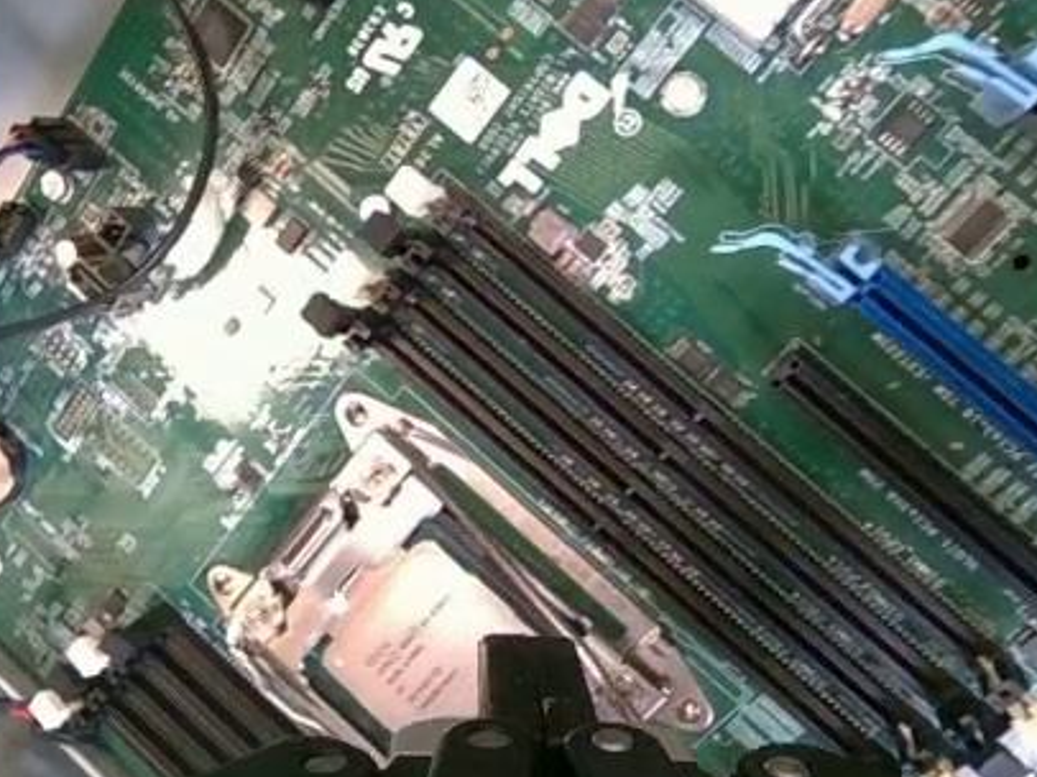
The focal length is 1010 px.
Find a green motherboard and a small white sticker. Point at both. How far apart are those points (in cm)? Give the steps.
Green motherboard: pixel (420, 8), depth ≈ 19.9 cm
Small white sticker: pixel (471, 98), depth ≈ 19.9 cm
Difference across the image ≈ 2.0 cm
Depth difference = 19.9 − 19.9 = 0.0 cm
Total distance = √(difference across the image² + depth difference²) = √(2.0² + 0.0²) = 2.0 cm
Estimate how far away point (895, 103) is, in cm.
17.7
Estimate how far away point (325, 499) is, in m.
0.22
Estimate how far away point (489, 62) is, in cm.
19.7
